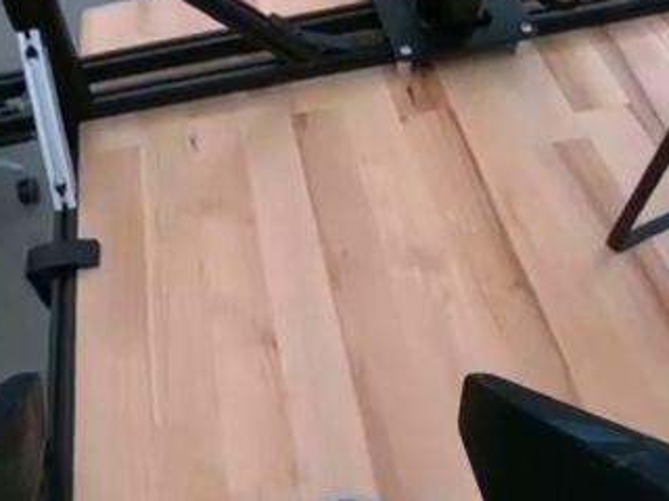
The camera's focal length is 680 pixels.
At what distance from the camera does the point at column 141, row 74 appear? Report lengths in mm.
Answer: Roughly 650 mm.
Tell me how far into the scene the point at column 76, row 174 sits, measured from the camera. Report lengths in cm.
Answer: It's about 59.0 cm away.
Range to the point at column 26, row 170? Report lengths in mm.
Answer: It's about 1738 mm away.
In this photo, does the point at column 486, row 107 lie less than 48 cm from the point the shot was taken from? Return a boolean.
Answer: False
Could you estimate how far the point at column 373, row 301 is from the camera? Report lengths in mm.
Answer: Its depth is about 508 mm.
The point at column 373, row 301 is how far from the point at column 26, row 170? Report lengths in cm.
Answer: They're about 152.5 cm apart.
